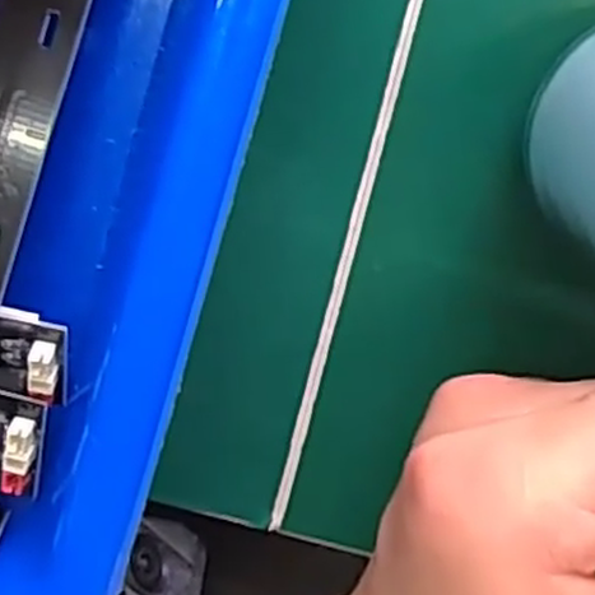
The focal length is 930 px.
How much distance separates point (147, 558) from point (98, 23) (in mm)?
118

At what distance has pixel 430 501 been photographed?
0.535ft

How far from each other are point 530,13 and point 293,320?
0.284 ft

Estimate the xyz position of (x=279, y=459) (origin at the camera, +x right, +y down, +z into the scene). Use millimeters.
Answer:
(-5, 38, 230)

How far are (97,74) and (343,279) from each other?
82mm

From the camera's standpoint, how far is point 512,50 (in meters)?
0.209

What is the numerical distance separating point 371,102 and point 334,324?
0.052 metres

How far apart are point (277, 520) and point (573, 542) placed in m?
0.092

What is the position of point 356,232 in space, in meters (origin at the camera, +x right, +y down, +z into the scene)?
(0.013, -0.015, 0.216)

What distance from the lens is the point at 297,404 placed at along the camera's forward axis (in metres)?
0.227

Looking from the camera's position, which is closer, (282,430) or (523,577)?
(523,577)

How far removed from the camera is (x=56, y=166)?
0.162 m

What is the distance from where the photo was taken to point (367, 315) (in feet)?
0.728

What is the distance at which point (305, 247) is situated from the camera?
0.216 metres

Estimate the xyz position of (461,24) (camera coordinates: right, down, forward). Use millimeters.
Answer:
(36, -60, 206)

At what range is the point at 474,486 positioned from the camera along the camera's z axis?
15.9cm

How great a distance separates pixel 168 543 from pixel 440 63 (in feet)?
0.408

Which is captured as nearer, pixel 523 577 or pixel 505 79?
pixel 523 577

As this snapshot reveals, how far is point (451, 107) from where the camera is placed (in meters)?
0.211

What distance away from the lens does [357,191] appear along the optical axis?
8.43 inches
